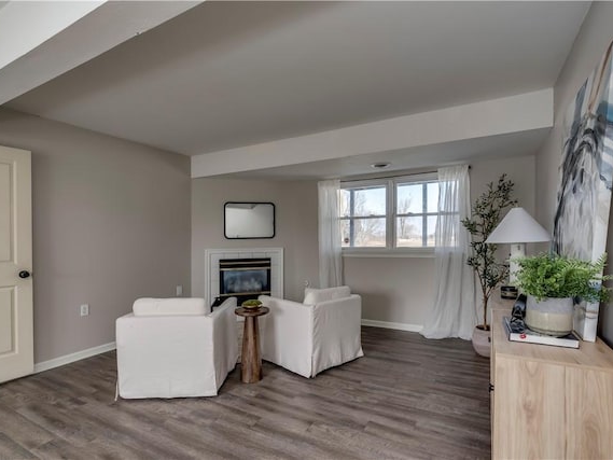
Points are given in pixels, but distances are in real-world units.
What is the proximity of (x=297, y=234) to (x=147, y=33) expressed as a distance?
12.0 ft

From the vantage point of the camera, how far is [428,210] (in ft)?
14.3

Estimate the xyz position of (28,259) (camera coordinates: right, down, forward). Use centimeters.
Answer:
(-246, 26, 308)

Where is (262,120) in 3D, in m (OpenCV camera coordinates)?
(-0.43, -1.08, 3.34)

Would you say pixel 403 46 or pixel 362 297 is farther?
pixel 362 297

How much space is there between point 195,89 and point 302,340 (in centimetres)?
224

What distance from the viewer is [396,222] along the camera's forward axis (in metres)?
4.59

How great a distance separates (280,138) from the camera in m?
3.95

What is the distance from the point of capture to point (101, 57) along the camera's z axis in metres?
2.20

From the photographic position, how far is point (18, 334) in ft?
9.89

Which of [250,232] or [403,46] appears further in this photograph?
[250,232]

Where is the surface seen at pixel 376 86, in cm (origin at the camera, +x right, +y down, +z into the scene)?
(54, -109, 257)

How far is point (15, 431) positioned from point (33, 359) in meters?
1.11

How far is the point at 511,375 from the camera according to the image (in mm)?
1149

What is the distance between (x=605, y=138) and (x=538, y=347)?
33.1 inches

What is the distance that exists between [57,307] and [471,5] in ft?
13.5

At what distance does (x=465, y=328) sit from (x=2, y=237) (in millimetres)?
4723

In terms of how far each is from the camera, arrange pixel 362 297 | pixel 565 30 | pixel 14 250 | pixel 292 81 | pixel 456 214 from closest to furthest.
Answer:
pixel 565 30
pixel 292 81
pixel 14 250
pixel 456 214
pixel 362 297

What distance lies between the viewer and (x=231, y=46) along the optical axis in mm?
2049

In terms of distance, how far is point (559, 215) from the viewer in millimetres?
1935

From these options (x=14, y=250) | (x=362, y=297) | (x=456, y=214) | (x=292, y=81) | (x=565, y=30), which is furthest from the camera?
(x=362, y=297)

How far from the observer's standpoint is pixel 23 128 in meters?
3.15

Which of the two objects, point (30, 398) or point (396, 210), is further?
point (396, 210)
